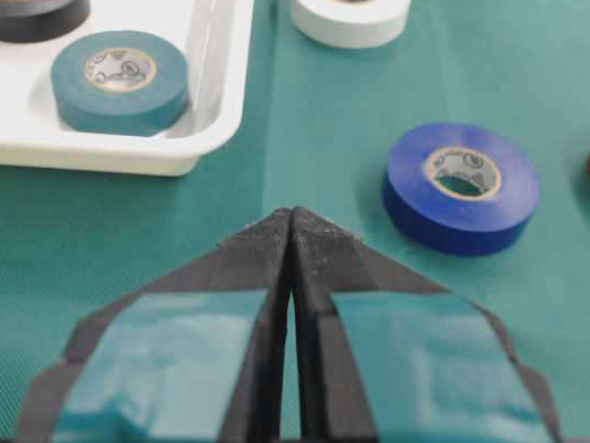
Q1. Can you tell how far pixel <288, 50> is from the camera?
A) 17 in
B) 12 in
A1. A

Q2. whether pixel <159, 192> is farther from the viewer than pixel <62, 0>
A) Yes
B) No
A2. B

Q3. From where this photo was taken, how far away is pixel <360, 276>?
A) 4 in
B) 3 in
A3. A

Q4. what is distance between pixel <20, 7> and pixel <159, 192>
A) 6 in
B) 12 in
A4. A

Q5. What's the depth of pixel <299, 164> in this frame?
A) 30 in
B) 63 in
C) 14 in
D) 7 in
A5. C

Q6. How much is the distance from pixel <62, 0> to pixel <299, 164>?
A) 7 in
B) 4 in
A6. A

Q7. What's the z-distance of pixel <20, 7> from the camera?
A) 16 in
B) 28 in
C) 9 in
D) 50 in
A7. A

